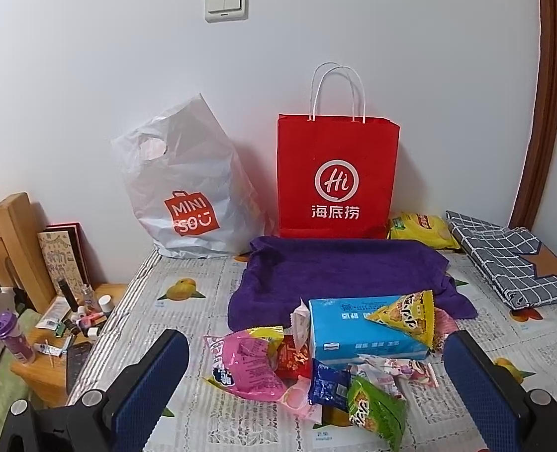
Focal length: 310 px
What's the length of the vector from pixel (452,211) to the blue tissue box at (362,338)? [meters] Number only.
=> 0.548
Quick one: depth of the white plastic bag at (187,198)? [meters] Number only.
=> 0.553
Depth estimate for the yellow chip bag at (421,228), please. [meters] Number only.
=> 0.637
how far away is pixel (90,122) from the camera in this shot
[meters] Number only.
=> 0.620
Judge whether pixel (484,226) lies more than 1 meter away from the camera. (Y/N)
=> N
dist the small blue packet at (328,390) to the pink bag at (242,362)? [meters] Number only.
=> 0.098
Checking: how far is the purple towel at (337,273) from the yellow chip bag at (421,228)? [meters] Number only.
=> 0.244
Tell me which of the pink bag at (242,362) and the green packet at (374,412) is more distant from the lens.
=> pink bag
